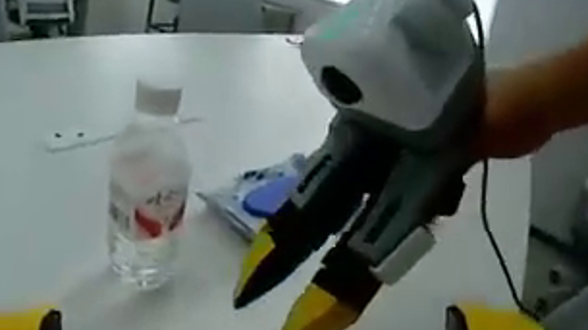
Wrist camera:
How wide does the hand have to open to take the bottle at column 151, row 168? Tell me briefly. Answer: The bottle at column 151, row 168: about 5.6 cm.
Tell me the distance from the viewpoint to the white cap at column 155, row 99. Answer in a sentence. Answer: I'd estimate 26.2 cm.
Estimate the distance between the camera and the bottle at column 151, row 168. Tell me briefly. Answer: 27.1 cm.
